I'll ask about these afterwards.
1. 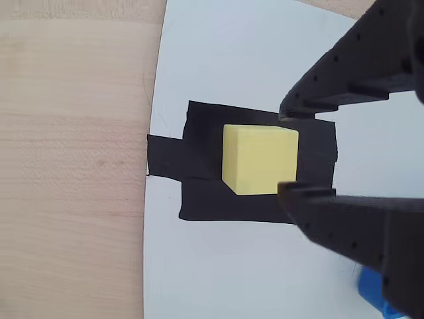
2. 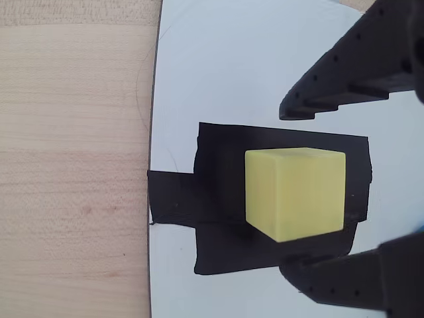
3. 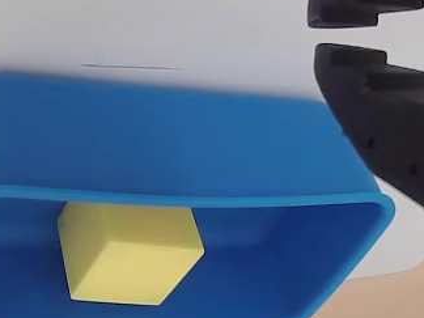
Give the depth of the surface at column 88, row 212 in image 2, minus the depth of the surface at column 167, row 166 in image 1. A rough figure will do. -68 mm
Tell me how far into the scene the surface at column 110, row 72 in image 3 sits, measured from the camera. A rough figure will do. 263 mm
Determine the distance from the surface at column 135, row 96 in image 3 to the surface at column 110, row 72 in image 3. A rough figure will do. 21 mm
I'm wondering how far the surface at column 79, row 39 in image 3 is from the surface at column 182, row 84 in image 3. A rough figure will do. 71 mm
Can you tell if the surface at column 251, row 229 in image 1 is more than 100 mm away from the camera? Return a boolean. true
